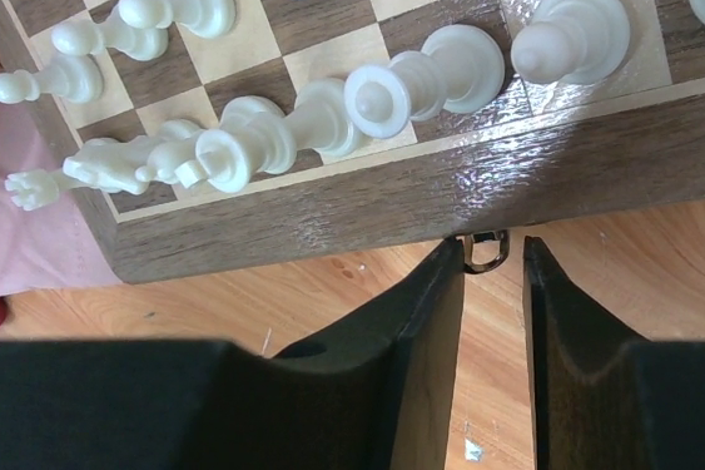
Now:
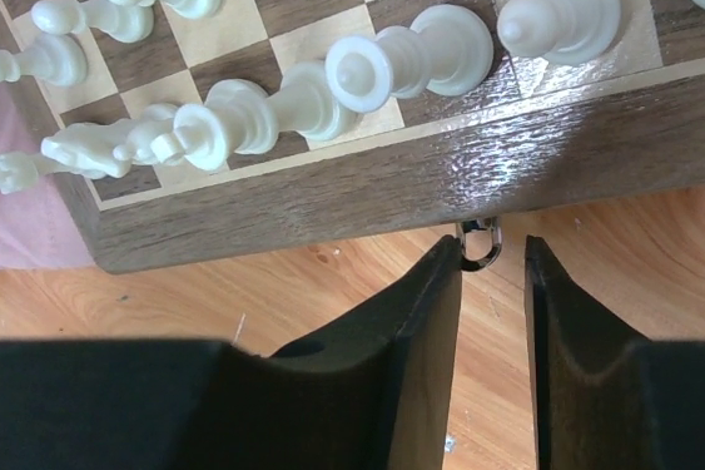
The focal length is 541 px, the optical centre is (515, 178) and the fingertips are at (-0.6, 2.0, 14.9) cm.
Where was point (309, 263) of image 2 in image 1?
[335, 279]
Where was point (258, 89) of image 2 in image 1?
[274, 108]
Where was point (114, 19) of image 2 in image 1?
[131, 39]
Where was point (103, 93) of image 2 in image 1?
[119, 108]
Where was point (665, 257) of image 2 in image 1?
[691, 269]
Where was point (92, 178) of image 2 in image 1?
[109, 192]
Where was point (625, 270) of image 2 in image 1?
[650, 281]
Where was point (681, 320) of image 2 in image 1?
out of view
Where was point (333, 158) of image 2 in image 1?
[347, 173]
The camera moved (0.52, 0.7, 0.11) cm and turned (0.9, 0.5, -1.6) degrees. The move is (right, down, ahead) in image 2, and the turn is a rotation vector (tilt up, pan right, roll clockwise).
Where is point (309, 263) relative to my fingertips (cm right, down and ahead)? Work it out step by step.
Same point in image 1: (335, 279)
Lens distortion: small
With the camera's turn undone = (335, 279) rotated by (-0.9, -0.5, 1.6) degrees = (326, 283)
Disparity in y = 283 - 263 = 20 px
Pixels from centre = 283 - 178 = 105 px
Depth = (focal length * move down - pixels from centre * move ahead) / disparity = (541 * 0.7 - 105 * 0.11) / 20 = (378.7 - 11.55) / 20 = 367.15 / 20 = 18.4 cm
Right of the camera = (x - centre x) * depth / focal length = (309 - 515) * 18.4 / 541 = -7.0 cm
Down from the camera = (y - centre y) * depth / focal length = (263 - 178) * 18.4 / 541 = 2.9 cm
From the fingertips = (right, down, depth) - fingertips = (-7.0, 2.9, 18.4) - (-0.6, 2.0, 14.9) = (-6.4, 0.9, 3.5) cm
If I closed now, would that point be between the fingertips? no
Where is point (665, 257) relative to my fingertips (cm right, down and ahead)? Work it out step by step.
Same point in image 1: (691, 269)
Lens distortion: small
With the camera's turn undone = (691, 269) rotated by (-0.9, -0.5, 1.6) degrees = (684, 282)
Disparity in y = 282 - 257 = 25 px
Pixels from centre = 282 - 178 = 104 px
Depth = (focal length * move down - pixels from centre * move ahead) / disparity = (541 * 0.7 - 104 * 0.11) / 25 = (378.7 - 11.44) / 25 = 367.26 / 25 = 14.7 cm
Right of the camera = (x - centre x) * depth / focal length = (665 - 515) * 14.7 / 541 = 4.1 cm
Down from the camera = (y - centre y) * depth / focal length = (257 - 178) * 14.7 / 541 = 2.1 cm
From the fingertips = (right, down, depth) - fingertips = (4.1, 2.1, 14.7) - (-0.6, 2.0, 14.9) = (4.7, 0.1, -0.2) cm
If I closed now, would that point be between the fingertips? maybe
